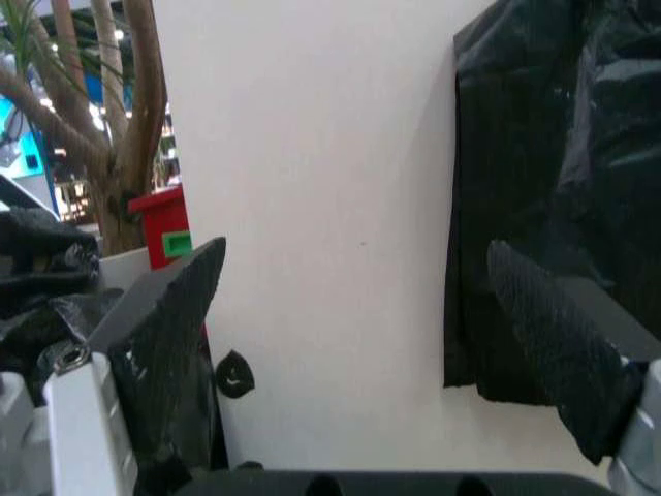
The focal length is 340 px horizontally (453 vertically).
How far away from the viewer does the surface at 293,380 sit (millimetres)?
573 mm

How far away from the viewer does the surface at 543,188 sit (millimetres)?
427 mm

How far away from the viewer does the surface at 63,57 sit (millimetres)?
889 mm

How far away from the viewer does the surface at 247,133 sit (millimetres)?
495 mm

How far away from the viewer does the surface at 300,289 sit (millimetres)?
540 mm

